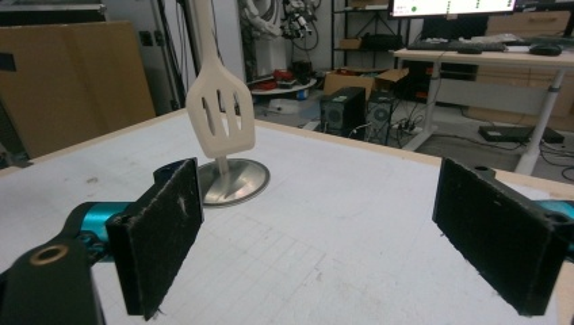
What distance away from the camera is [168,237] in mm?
76

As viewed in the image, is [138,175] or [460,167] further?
[138,175]

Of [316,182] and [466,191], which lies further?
[316,182]

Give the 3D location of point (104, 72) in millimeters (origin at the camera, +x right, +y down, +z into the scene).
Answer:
(-1152, -574, 1853)

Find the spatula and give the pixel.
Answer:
[221,113]

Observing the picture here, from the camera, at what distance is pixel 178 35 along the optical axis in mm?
1587

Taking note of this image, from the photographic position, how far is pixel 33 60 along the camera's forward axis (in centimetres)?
159.8

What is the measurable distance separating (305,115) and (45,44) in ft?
6.29

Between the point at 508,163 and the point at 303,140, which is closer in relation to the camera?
the point at 303,140

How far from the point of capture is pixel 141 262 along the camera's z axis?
0.213 ft

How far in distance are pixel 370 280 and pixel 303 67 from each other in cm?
351.4

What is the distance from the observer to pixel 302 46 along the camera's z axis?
3770 mm

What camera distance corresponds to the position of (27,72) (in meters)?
1.59

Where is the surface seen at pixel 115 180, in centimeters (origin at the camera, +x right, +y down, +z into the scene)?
(-29.4, 3.1, 50.4)

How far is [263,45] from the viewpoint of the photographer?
330.1 centimetres

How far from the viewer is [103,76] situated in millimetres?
1850

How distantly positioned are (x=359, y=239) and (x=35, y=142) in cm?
206.5

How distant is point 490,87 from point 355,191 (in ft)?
5.78
